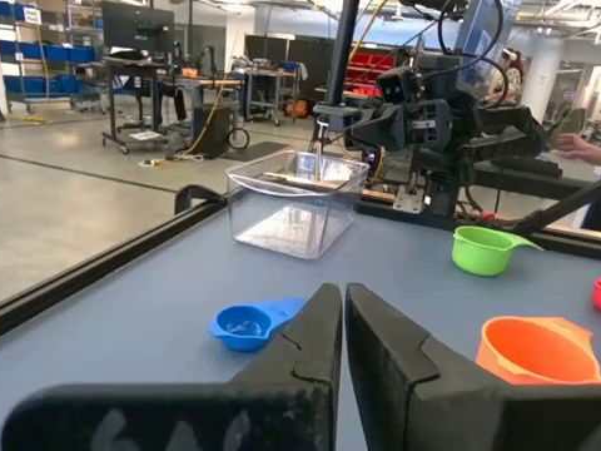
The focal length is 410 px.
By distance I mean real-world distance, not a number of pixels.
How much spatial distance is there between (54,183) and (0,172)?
537 millimetres

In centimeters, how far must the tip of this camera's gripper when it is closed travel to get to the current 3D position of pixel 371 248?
49.5

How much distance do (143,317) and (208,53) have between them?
14.691 feet

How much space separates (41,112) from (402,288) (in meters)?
6.162

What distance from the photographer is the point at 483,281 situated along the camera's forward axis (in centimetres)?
53.4

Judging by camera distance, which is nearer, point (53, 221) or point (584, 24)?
point (53, 221)

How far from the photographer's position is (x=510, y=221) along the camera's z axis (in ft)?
2.314

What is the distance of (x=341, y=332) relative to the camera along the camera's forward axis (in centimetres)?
7.9

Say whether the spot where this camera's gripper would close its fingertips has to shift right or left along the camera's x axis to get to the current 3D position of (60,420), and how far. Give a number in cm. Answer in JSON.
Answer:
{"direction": "left", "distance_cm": 3.3}

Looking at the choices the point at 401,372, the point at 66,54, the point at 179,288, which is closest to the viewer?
the point at 401,372

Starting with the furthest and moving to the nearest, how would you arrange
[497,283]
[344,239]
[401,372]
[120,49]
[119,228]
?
[120,49], [119,228], [344,239], [497,283], [401,372]

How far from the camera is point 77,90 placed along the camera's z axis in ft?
16.104

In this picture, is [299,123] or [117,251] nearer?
[117,251]

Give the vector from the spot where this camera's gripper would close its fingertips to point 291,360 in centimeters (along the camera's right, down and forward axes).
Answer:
(-1.3, 0.1, -4.5)

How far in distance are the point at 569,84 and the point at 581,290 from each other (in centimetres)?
448.0

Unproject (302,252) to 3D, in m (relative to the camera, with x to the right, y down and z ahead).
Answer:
(0.003, 0.036, 0.538)

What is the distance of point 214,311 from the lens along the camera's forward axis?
41.1cm

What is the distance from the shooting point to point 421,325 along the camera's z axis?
424 mm

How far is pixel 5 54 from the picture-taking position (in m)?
4.479

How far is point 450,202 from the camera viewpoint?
2.349 feet

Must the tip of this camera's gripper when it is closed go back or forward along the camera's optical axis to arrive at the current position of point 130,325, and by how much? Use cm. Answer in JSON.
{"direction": "forward", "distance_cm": 26.8}

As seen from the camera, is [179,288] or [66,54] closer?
[179,288]

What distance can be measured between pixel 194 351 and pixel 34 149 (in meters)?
4.496

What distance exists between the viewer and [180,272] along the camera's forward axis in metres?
0.477

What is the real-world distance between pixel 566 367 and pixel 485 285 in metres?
0.217

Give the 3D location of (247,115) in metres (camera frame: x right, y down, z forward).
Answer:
(-0.629, -1.301, 4.838)

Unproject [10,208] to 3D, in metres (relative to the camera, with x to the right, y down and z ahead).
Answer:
(-1.898, -0.111, 2.660)
